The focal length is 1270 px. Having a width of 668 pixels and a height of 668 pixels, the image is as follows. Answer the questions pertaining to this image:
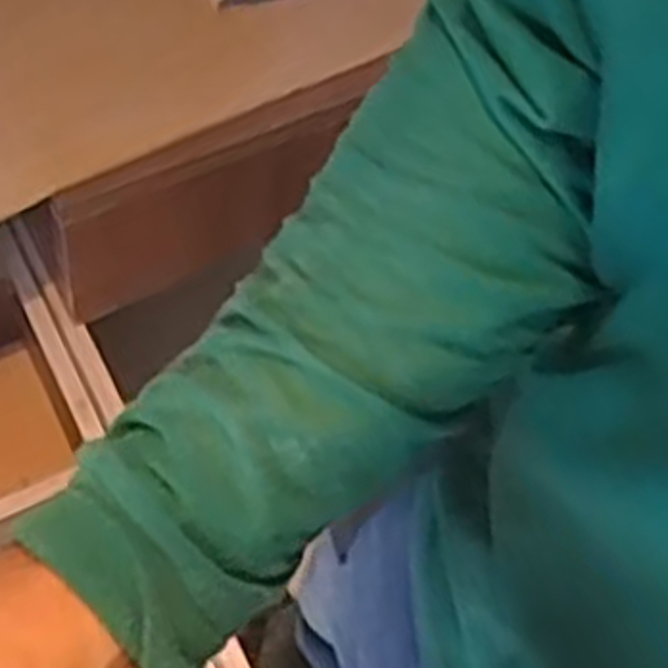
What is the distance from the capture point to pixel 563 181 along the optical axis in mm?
395

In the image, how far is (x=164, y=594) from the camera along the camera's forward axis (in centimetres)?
35.5

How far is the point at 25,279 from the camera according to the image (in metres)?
1.141

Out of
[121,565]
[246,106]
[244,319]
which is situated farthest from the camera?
[246,106]

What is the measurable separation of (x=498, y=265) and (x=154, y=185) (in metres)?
0.701

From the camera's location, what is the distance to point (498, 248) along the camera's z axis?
0.392 m

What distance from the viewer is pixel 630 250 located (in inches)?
14.82

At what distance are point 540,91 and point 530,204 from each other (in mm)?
35

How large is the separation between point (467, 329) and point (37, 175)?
0.705 metres

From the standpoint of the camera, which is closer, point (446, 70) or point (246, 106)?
point (446, 70)

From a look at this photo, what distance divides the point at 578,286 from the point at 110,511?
0.530 feet

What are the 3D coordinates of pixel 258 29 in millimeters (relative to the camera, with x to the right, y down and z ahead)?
(-66, -267, 1102)

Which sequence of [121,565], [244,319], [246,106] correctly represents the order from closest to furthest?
[121,565]
[244,319]
[246,106]

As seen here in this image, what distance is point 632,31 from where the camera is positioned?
1.078ft

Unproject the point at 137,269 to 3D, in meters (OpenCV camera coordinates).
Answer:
(-0.172, -0.056, 1.109)

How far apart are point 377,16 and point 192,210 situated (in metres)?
0.238

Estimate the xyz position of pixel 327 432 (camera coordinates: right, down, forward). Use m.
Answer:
(-0.002, 0.029, 0.376)

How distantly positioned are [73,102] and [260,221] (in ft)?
0.660

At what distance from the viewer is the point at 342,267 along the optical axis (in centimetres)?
38.5

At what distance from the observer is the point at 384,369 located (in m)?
0.386

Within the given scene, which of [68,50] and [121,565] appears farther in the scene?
[68,50]

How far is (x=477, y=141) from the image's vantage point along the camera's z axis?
1.270ft

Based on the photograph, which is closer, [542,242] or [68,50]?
[542,242]
